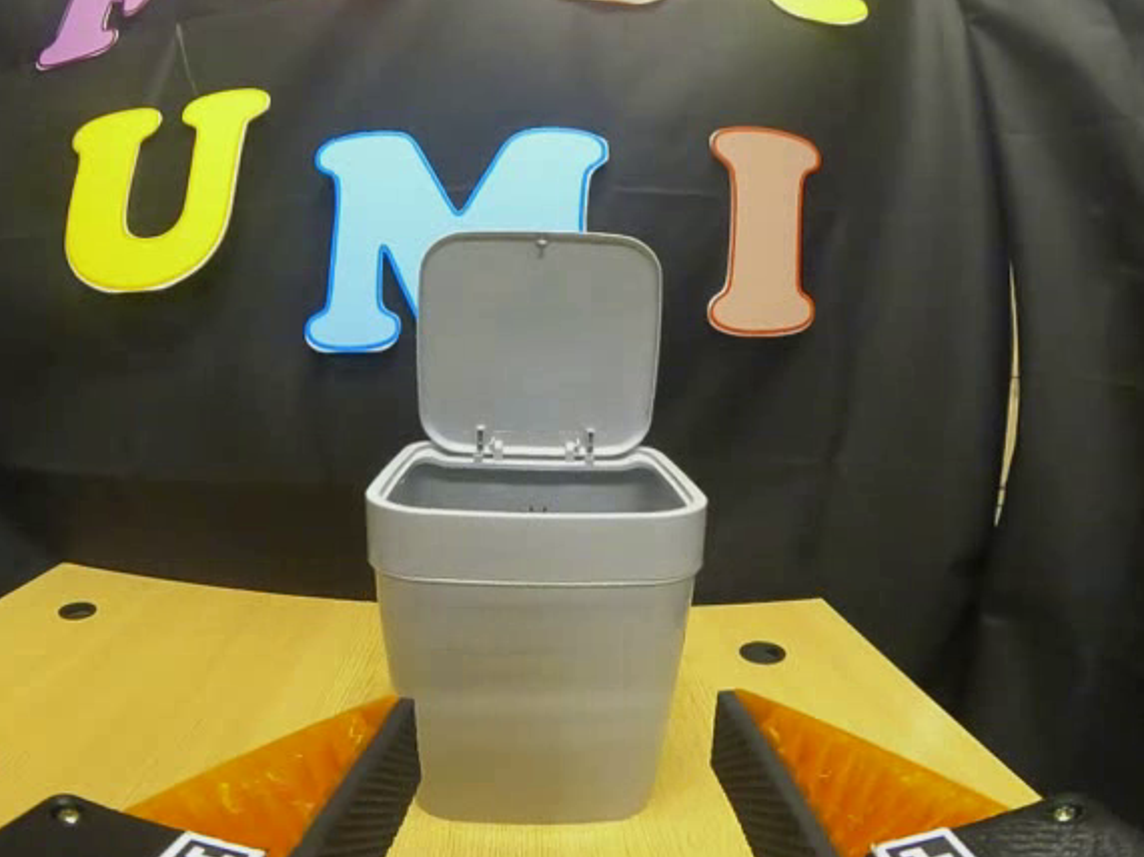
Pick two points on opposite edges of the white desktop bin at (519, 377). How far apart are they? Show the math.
Actual size ~ 19.0 cm
Edges: (367, 527), (702, 527)
Size in the image = 702 - 367 = 335 px
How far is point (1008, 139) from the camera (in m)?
0.63
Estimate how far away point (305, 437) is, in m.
0.73
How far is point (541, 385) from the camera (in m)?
0.52
